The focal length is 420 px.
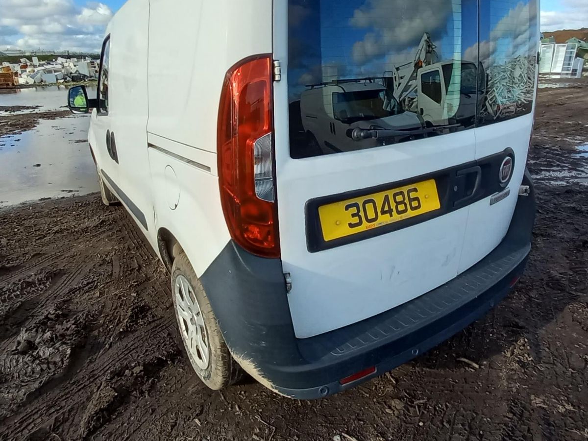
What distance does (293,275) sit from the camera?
5.69 feet

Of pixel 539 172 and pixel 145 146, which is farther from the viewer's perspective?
pixel 539 172

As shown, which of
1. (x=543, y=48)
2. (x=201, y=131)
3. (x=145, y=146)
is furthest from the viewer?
(x=543, y=48)

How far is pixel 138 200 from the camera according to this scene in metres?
3.11

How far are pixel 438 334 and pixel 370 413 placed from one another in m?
0.57

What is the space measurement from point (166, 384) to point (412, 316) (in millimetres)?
1440

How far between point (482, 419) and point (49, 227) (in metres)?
4.47

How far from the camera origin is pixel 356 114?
5.52 feet

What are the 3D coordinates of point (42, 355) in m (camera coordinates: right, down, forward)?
(-1.61, 0.85, 2.67)

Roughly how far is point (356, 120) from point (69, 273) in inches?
122

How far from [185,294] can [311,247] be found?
96 cm

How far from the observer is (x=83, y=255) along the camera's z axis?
396cm

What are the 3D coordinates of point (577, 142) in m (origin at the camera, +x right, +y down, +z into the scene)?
(5.41, -1.53, 8.20)

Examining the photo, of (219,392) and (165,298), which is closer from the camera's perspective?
(219,392)

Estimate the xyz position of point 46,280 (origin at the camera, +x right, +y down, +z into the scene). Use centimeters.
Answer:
(-212, 50, 352)

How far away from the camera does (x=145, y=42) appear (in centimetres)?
252

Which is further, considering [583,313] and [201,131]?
[583,313]

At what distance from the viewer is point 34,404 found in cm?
230

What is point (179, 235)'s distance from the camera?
84.0 inches

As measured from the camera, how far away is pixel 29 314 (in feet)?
10.0

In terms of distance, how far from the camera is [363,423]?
7.32ft

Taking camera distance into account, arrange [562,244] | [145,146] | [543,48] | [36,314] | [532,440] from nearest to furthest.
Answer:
[532,440] < [145,146] < [36,314] < [562,244] < [543,48]

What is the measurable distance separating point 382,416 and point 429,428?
0.74ft
